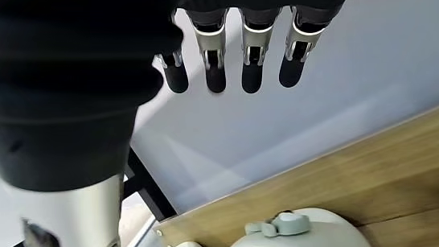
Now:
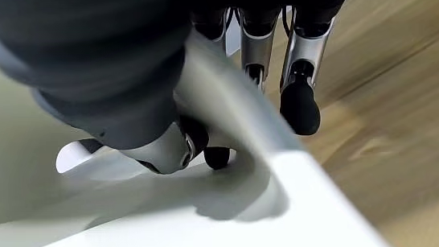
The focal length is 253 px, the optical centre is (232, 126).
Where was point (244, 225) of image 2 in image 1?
out of view
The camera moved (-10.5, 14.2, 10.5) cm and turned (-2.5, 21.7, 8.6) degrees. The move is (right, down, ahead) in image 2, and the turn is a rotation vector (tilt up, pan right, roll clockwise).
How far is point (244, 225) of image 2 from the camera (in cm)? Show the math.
Match in image 1: out of view, so can't triangulate
Estimated depth ≈ 8.5 cm
